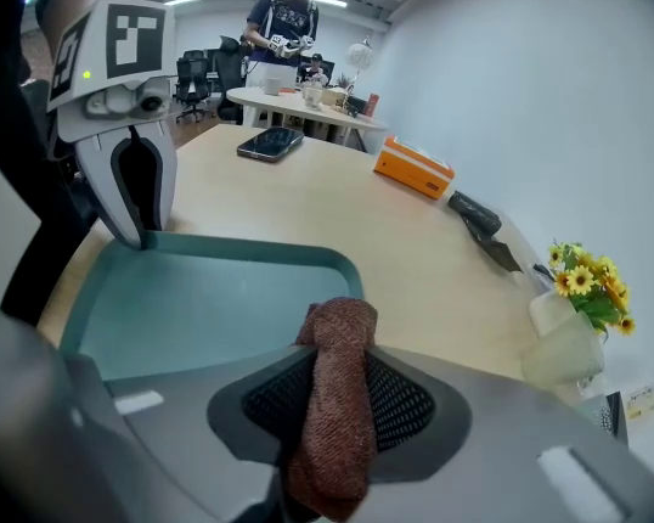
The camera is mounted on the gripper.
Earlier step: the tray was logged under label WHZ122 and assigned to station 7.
Operator: Which is at less depth: the surface at (220, 130) or the surface at (366, 91)? Return JSON.
Robot: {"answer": "surface at (220, 130)"}
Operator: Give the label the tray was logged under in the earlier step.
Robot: Label WHZ122
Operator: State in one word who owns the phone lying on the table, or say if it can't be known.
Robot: Unknown
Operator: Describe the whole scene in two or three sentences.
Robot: A robot gripper holds a brown cloth near a green tray on a light wooden table, with a second gripper at the tray's far left corner. A dark phone, an orange and white box, a black item and a pot of yellow flowers are also around the table. In the background there are people, office chairs and a round white table with items on it.
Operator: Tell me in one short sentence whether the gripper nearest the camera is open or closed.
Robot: It is closed on a brown cloth.
Operator: Which is nearer to the camera, would you say: the cloth located at (336, 400) or the surface at (191, 264)? Return JSON.
Robot: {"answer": "cloth located at (336, 400)"}
